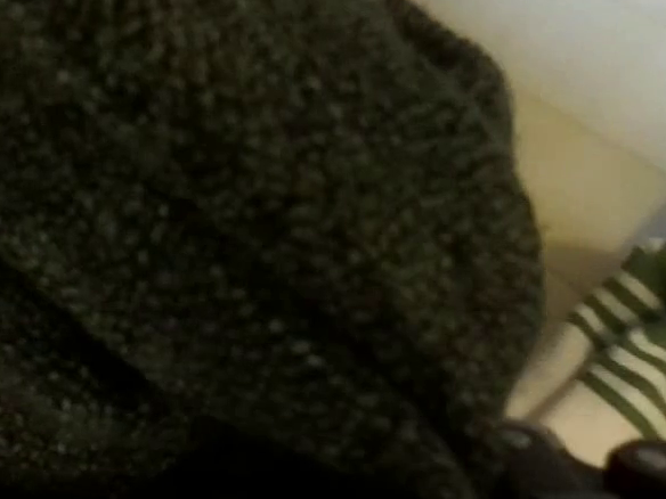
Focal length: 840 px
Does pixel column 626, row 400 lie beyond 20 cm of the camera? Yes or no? yes
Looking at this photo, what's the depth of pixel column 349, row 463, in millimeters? It's about 103 mm away.
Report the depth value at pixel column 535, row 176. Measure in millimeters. It's roughly 498 mm from the lens.
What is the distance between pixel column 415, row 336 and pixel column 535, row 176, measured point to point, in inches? About 16.2 in apart.
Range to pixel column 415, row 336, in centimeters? It's 10.3 cm away.
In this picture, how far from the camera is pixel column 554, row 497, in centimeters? 10.7 cm.
